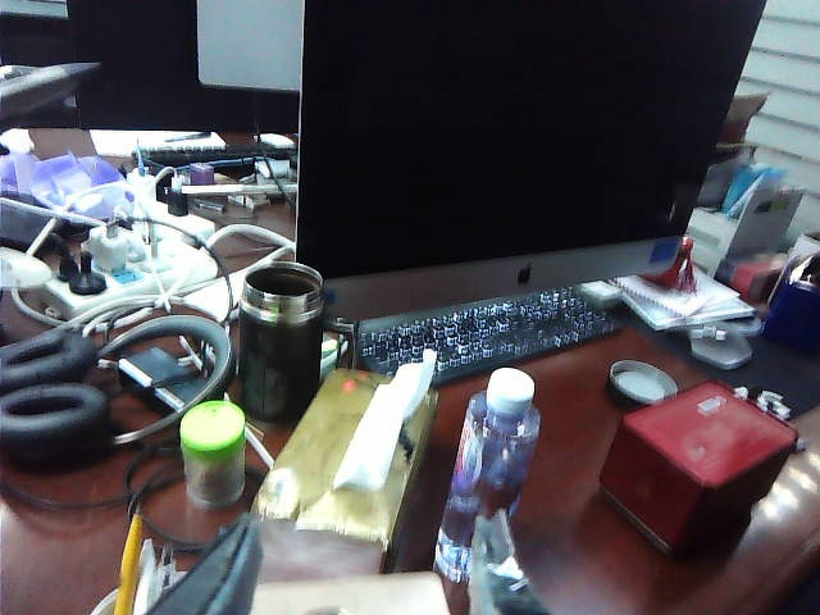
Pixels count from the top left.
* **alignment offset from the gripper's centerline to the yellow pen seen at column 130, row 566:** Left by 14.9cm; down by 20.5cm
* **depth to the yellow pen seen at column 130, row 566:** 31.7cm
